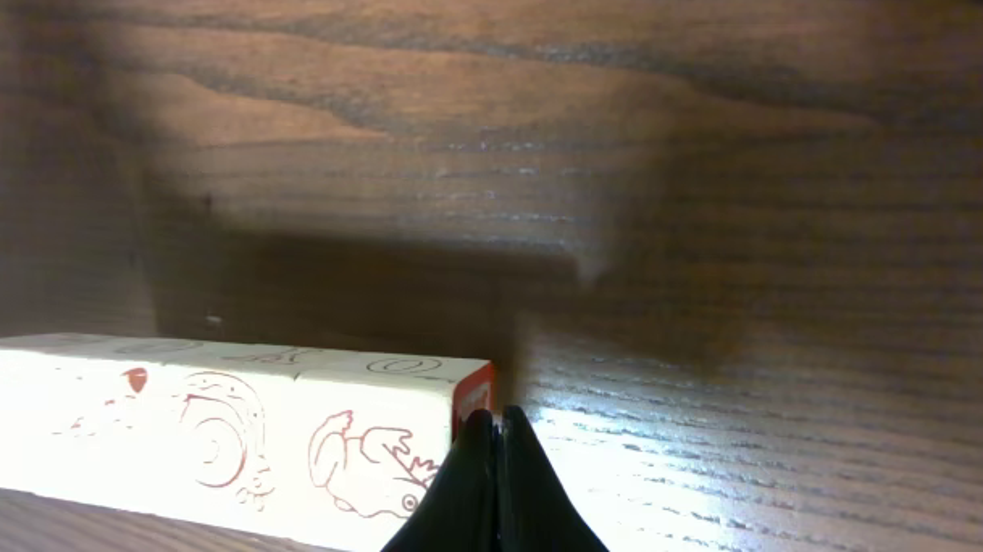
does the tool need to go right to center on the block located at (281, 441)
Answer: No.
